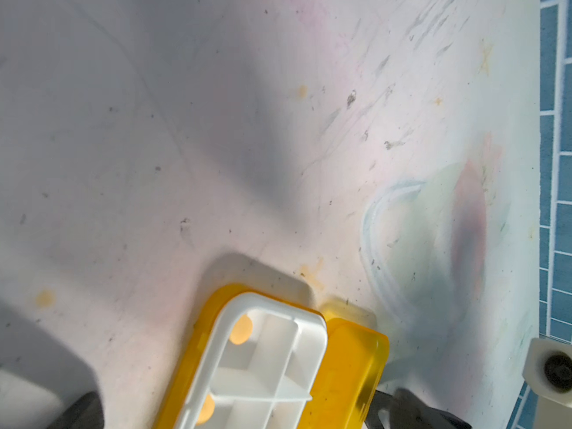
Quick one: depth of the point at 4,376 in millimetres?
Close to 68 millimetres.
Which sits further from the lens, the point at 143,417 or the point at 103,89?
Looks like the point at 143,417.
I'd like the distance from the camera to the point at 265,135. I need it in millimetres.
Depth: 118 millimetres.
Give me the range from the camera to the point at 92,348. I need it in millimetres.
It's 83 millimetres away.
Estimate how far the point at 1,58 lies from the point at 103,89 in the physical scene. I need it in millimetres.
That's roughly 22 millimetres.
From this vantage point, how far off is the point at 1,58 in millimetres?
That's 61 millimetres.
